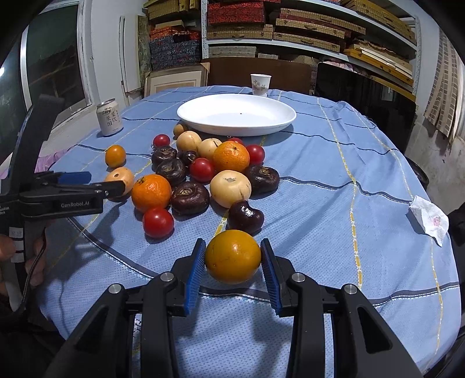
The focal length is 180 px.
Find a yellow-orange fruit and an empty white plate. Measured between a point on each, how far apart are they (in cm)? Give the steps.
Yellow-orange fruit: pixel (232, 256), depth ≈ 10.1 cm
Empty white plate: pixel (237, 114), depth ≈ 38.8 cm
Offset in the image plane ≈ 23.0 cm
Depth offset = 38.8 - 10.1 = 28.7 cm
Distance = sqrt(offset in the image plane^2 + depth offset^2) = sqrt(23.0^2 + 28.7^2) = 36.8 cm
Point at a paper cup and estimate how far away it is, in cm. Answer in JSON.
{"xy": [260, 84], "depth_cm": 52.1}
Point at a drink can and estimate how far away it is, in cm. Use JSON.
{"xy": [110, 118], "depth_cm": 33.1}
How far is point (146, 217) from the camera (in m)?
0.152
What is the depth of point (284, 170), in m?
0.244
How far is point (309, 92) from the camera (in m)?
1.155
